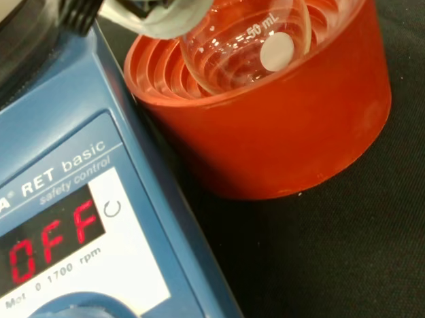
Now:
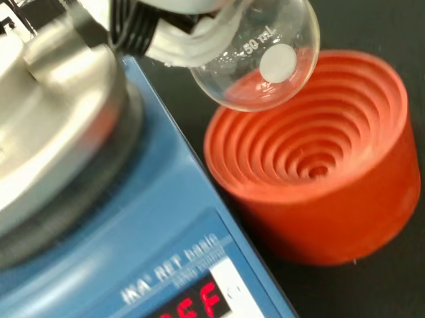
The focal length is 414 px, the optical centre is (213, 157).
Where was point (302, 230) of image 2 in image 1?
[230, 148]
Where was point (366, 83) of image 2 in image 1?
out of view
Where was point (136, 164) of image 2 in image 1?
[35, 70]
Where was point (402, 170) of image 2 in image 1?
[361, 71]
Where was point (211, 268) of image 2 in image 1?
[89, 180]
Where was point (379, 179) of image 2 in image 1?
[327, 75]
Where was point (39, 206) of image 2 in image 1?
out of view
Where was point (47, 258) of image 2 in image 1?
out of view
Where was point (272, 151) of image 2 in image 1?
hidden
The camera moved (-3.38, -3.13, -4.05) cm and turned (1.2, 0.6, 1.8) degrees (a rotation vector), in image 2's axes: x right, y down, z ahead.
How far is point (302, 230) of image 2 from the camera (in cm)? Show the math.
In image 1: (230, 148)
Lens distortion: small
Corrected for the turn = (230, 148) rotated by (-1.2, -0.6, -1.8) degrees = (226, 156)
Disparity in x = 226 - 302 = -76 px
Pixels from centre = 226 - 213 = 13 px
Depth = (focal length * move right - pixels from centre * move ahead) / disparity = (414 * (-3.38) - 13 * (-4.05)) / (-76) = (-1399.32 - (-52.65)) / (-76) = -1346.67 / (-76) = 17.7 cm
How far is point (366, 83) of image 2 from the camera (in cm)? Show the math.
In image 1: out of view, so can't triangulate
Depth ≈ 19.4 cm
